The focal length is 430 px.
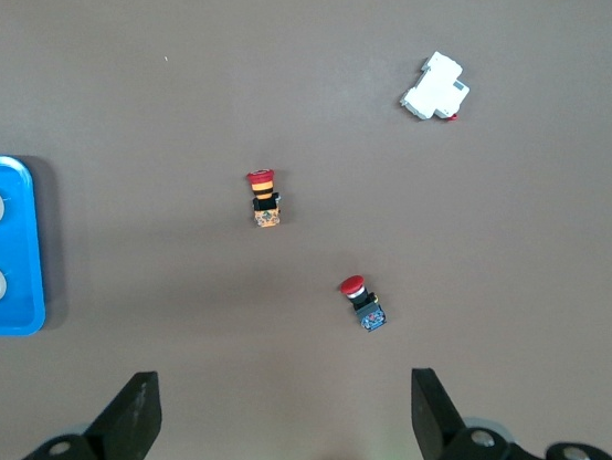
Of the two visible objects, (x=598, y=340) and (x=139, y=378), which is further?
(x=598, y=340)

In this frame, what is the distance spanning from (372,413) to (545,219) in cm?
39.8

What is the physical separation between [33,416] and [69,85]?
52.3 centimetres

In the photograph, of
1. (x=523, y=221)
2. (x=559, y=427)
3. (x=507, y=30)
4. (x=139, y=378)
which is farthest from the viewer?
(x=559, y=427)

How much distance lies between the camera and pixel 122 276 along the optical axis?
0.65 m

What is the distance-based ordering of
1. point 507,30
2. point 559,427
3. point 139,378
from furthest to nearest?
point 559,427 > point 507,30 > point 139,378

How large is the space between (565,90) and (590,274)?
0.28 m

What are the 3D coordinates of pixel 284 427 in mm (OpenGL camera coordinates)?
(-35, -317, -692)

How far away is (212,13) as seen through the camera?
0.57 m

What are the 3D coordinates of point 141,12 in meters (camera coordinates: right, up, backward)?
(-0.222, 0.294, -0.574)

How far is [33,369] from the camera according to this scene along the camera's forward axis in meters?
0.68

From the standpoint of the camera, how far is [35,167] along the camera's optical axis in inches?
24.31

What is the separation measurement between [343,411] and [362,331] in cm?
14.1

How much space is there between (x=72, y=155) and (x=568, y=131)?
2.321ft

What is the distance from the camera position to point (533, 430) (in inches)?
26.97

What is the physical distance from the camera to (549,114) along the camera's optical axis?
0.59m

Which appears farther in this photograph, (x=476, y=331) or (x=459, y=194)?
(x=476, y=331)

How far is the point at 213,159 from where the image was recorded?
0.61 m

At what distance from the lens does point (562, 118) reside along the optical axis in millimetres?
588

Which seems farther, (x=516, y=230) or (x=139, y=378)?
(x=516, y=230)

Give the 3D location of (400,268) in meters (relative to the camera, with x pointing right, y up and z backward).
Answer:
(0.141, -0.057, -0.636)

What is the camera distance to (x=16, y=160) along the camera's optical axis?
0.58 m

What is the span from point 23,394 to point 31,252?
0.25 meters
